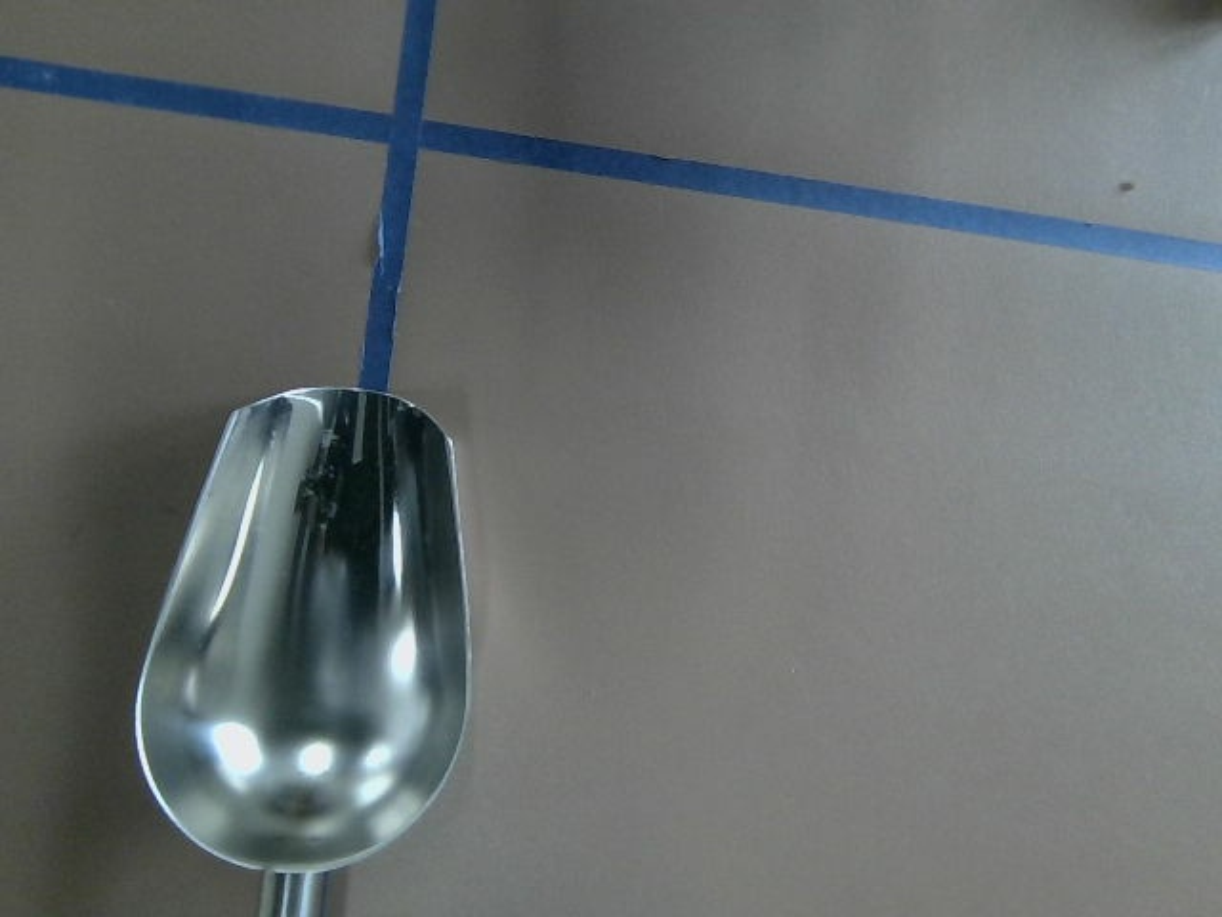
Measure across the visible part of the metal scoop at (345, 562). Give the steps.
Physical size ≈ 14.8 cm
Edges: (251, 865), (397, 399)
Apparent size = sqrt((397 - 251)^2 + (865 - 399)^2) = 488 px
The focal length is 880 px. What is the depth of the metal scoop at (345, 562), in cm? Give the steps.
Depth = focal length * physical size / apparent size = 880 * 14.8 / 488 = 26.7 cm
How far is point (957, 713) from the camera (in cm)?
32.5
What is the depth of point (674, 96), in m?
0.308
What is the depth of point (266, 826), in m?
0.265
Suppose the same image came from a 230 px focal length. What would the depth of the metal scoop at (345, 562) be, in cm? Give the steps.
Depth = focal length * physical size / apparent size = 230 * 14.8 / 488 = 7.0 cm
